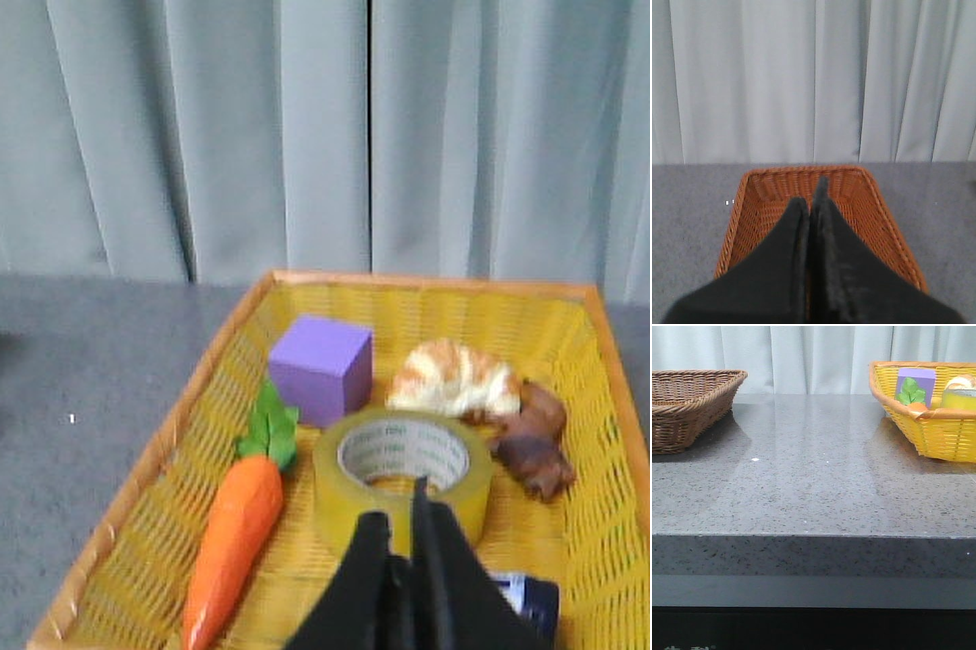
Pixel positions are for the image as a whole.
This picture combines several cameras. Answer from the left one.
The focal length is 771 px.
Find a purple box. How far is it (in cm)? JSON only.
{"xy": [321, 368], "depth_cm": 53.6}
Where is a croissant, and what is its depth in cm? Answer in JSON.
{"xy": [453, 380], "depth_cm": 55.7}
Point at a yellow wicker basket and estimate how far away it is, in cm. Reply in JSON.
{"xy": [131, 517], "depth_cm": 42.6}
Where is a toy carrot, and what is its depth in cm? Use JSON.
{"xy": [233, 540], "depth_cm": 44.2}
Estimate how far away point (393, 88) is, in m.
0.704
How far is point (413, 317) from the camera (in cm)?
64.8
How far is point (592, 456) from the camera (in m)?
0.503
